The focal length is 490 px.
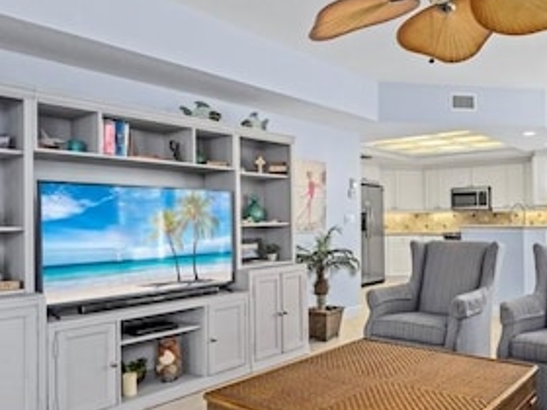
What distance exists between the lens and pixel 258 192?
4.60 meters

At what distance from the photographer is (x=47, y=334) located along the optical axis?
300 centimetres

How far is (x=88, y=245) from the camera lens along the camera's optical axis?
3340 mm

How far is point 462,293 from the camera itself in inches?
127

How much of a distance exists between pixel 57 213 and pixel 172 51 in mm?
1215

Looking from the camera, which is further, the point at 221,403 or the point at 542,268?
the point at 542,268

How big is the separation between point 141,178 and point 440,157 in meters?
5.04

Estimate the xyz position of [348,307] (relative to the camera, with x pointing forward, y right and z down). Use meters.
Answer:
(5.52, 0.90, 1.18)

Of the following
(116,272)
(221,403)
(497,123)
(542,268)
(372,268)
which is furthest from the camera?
(372,268)

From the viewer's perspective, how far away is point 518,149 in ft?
20.7

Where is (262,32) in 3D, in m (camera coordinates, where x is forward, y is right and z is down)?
(3.84, -0.02, -1.29)

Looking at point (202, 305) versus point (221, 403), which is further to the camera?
point (202, 305)

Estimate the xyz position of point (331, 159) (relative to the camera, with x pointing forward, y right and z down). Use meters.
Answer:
(5.35, 0.68, -0.50)

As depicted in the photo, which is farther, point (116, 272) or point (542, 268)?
point (116, 272)

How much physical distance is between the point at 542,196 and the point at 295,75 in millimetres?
4440

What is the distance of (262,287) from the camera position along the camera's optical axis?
392 cm

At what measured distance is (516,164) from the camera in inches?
281

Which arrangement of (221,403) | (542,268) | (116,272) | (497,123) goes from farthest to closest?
(497,123), (116,272), (542,268), (221,403)

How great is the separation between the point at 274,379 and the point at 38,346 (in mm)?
1473

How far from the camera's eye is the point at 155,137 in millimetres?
3954

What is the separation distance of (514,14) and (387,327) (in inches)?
87.6

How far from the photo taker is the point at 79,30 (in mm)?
3108

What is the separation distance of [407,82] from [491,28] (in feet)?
10.5
